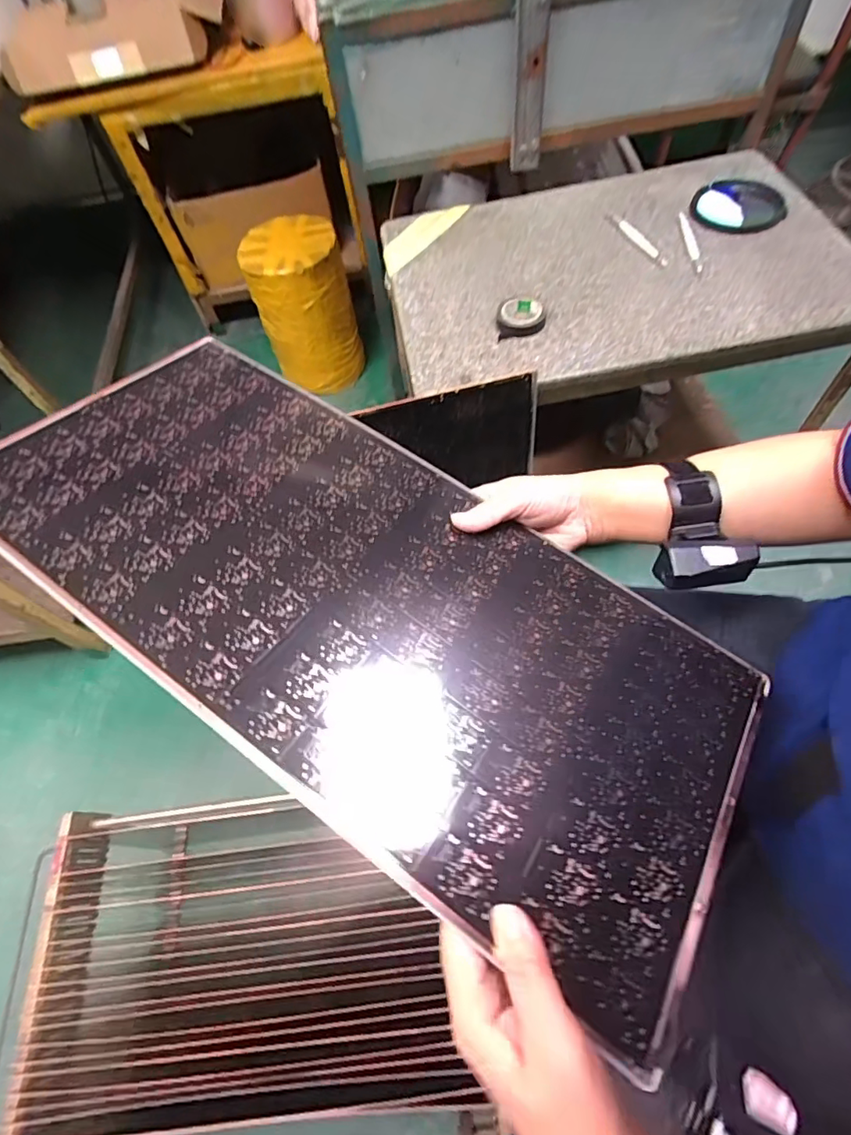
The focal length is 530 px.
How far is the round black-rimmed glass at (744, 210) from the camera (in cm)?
80.4
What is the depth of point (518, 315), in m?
0.703
